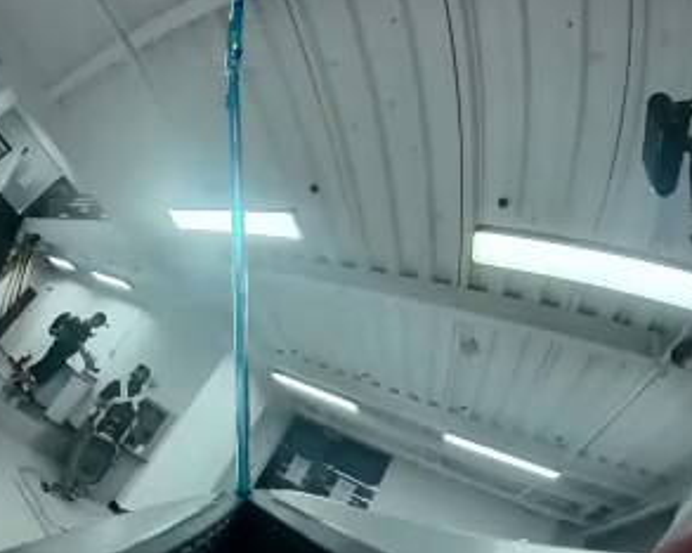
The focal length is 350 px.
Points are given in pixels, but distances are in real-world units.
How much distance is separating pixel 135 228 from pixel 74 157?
1111 mm

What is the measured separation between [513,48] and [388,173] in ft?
3.084

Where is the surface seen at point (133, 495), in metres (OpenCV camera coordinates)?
(-2.217, 2.426, 2.973)

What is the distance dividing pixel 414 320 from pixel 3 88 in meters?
4.189

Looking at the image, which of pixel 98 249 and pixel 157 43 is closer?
pixel 157 43

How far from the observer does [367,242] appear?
103.61 inches

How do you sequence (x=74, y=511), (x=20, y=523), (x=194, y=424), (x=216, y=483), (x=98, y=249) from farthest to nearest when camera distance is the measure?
(x=98, y=249)
(x=216, y=483)
(x=194, y=424)
(x=74, y=511)
(x=20, y=523)

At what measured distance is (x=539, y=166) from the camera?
175.3 centimetres

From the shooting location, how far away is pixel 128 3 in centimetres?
172.7

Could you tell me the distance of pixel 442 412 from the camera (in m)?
4.016

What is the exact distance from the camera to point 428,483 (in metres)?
5.004

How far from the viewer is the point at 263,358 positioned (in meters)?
4.779

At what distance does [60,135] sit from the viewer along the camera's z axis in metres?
2.712

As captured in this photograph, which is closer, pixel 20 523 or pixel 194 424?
pixel 20 523

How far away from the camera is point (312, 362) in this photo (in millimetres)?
4638

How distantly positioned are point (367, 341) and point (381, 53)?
8.619 feet

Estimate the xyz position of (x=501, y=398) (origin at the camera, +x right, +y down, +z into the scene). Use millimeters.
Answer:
(1519, 1097, 3332)

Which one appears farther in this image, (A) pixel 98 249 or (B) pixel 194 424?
(A) pixel 98 249

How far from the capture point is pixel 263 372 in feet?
15.803

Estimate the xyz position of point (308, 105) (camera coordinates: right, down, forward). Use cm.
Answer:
(-17.5, -97.9, 198.7)

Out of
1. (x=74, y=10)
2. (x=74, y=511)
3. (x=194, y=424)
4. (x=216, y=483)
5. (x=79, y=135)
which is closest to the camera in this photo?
(x=74, y=10)

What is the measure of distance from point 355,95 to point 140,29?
4.240ft

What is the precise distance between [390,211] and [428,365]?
1763 millimetres
